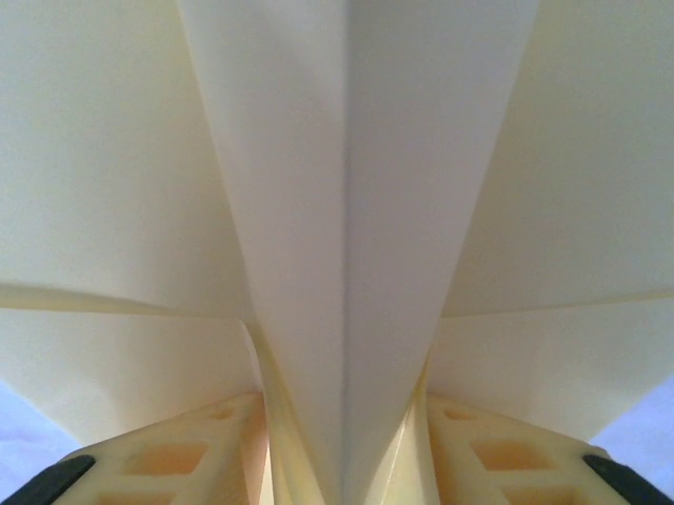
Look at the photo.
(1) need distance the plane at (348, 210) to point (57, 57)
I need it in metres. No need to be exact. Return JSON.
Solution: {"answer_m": 0.06}
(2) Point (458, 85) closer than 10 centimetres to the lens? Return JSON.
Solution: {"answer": true}
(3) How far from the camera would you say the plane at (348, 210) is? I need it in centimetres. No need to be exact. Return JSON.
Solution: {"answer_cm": 8}
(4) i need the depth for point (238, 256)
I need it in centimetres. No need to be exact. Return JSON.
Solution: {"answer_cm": 8}
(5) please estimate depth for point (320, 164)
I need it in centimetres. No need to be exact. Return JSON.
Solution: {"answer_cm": 8}
